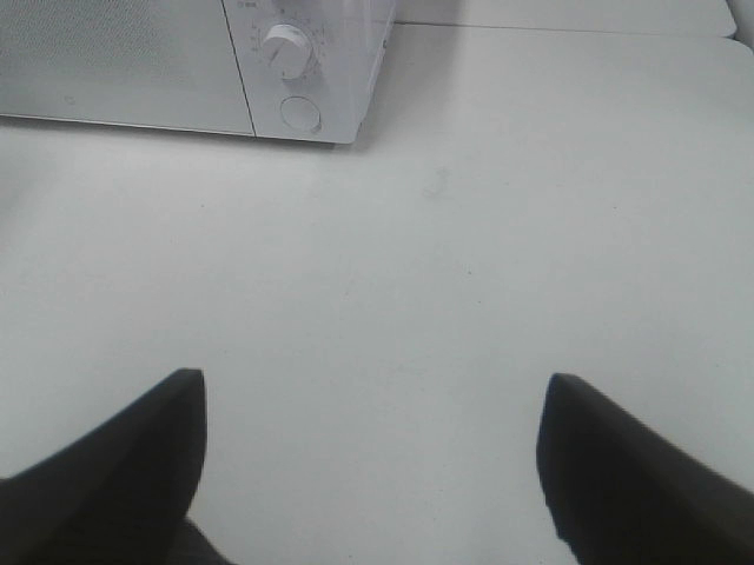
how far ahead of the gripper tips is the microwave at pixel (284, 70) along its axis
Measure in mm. 377
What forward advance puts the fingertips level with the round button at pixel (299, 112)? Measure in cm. 41.3
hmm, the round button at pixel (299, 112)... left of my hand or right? left
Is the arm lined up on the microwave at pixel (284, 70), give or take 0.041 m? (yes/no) no
